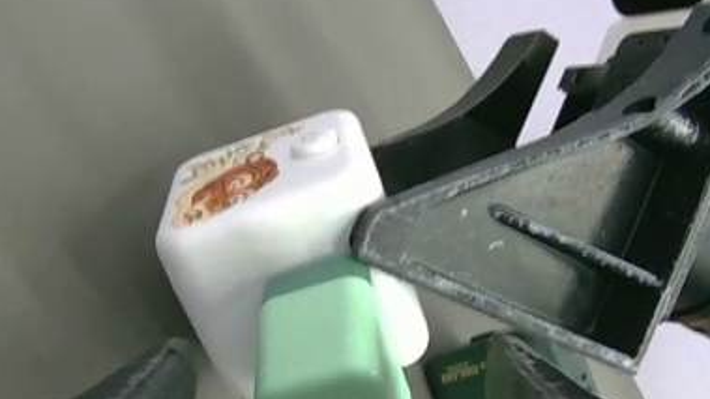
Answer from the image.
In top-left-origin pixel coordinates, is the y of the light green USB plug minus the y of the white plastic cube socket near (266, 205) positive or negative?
positive

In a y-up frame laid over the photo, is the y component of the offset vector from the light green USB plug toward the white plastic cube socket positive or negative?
positive

